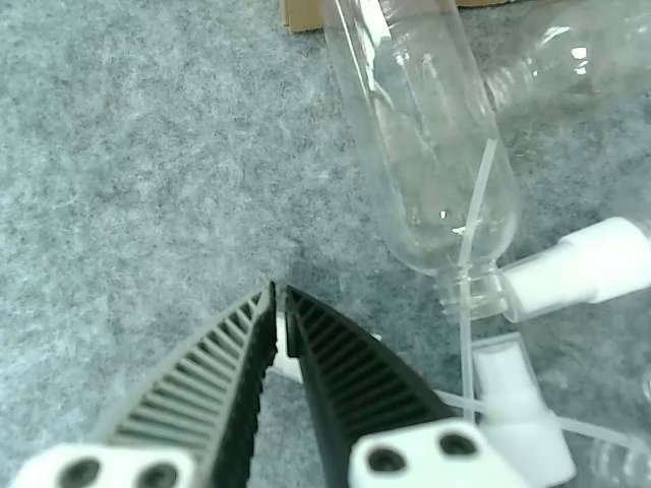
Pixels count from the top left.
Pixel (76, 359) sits 5.9 inches from the camera.
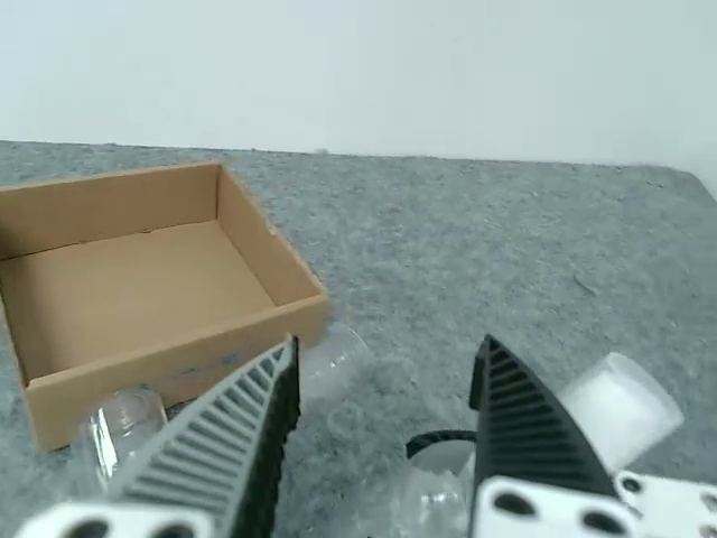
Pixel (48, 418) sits 10.4 inches from the camera.
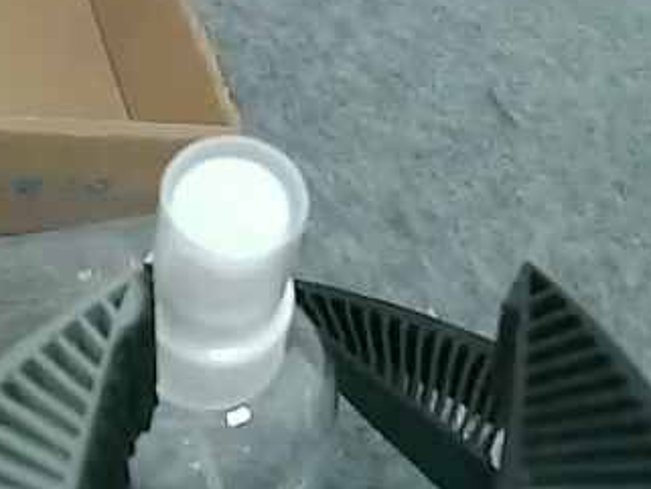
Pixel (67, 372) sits 4.1 inches from the camera.
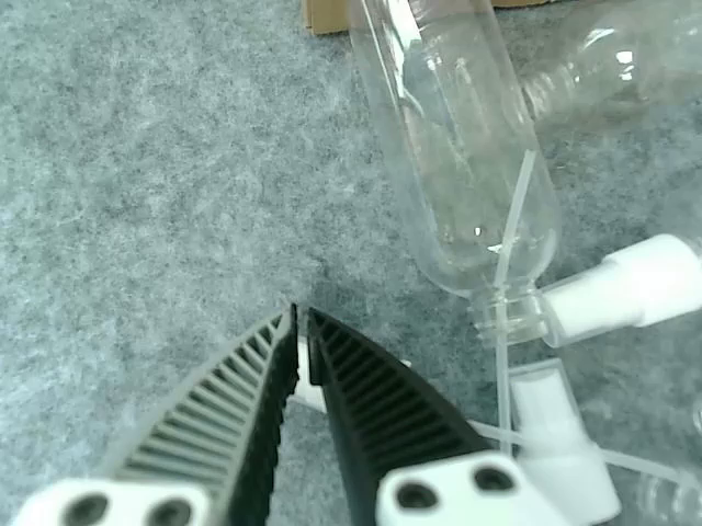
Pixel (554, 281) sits 5.7 inches from the camera.
